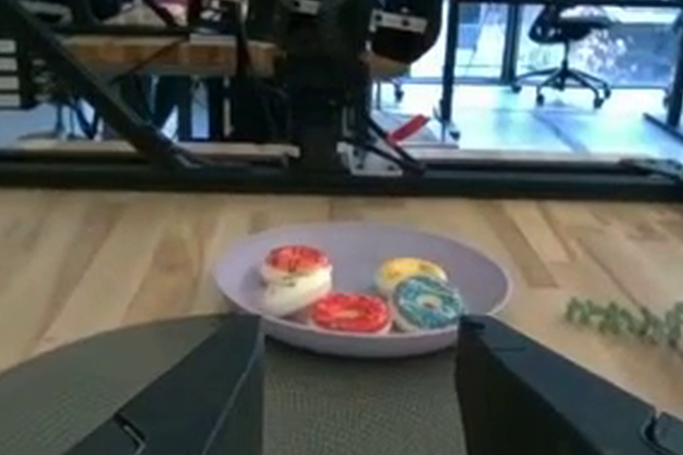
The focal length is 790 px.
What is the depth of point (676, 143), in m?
4.123
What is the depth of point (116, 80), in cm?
176.7
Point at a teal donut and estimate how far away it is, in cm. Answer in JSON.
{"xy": [426, 299], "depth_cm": 49.3}
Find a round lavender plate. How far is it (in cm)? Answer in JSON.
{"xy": [357, 244], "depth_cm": 60.4}
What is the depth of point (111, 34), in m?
1.842
